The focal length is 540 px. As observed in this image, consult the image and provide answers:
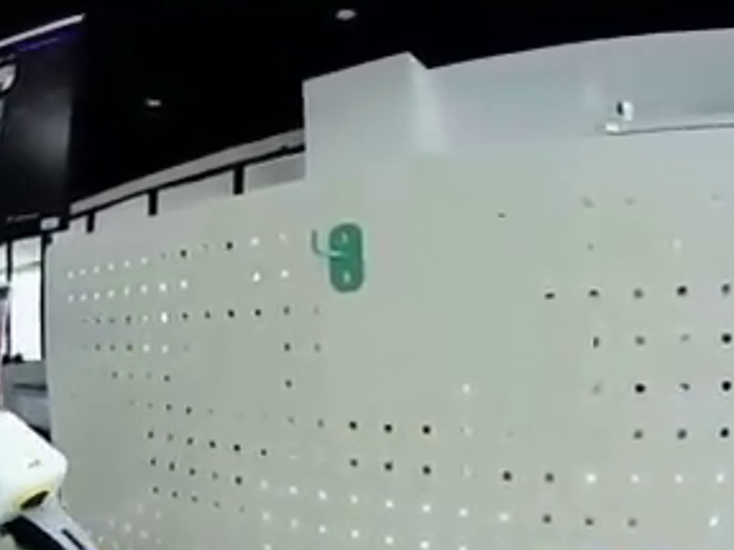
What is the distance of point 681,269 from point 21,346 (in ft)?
18.28

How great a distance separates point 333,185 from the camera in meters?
0.37

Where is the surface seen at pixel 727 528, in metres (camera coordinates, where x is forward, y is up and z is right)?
(0.234, -0.137, 0.210)

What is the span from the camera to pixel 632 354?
272 mm

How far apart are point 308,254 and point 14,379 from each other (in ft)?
11.38

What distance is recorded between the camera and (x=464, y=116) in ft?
9.56

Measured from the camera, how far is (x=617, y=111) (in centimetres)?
205.8

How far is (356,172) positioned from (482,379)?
15.7 cm

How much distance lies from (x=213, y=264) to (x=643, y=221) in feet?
1.01

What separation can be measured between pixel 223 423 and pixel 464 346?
0.20 metres

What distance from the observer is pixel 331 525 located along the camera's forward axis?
34.9 cm

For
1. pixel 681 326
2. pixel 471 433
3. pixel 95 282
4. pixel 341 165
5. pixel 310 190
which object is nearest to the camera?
pixel 681 326

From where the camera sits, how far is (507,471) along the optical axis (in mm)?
299

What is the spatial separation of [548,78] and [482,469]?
283.1 cm

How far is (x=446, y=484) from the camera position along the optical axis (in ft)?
1.03

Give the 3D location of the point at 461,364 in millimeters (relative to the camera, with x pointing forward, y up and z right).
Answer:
(318, -53, 57)

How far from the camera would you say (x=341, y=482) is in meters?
0.35

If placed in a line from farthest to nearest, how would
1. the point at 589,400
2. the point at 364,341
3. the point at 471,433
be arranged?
the point at 364,341
the point at 471,433
the point at 589,400

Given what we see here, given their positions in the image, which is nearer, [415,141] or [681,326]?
[681,326]

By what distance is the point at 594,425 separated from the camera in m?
0.28

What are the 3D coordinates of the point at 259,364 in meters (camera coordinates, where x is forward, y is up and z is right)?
(0.386, -0.065, -0.078)

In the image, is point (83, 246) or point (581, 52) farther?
point (581, 52)
